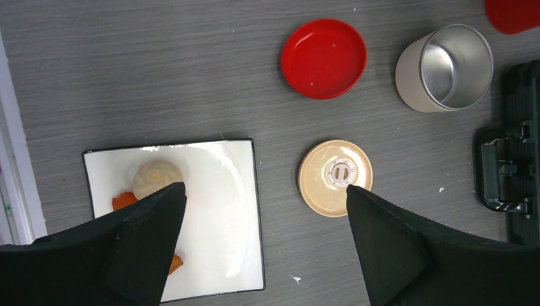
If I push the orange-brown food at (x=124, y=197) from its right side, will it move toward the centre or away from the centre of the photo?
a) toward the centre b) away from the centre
b) away from the centre
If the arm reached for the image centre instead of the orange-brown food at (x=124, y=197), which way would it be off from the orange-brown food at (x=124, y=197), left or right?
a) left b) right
b) right
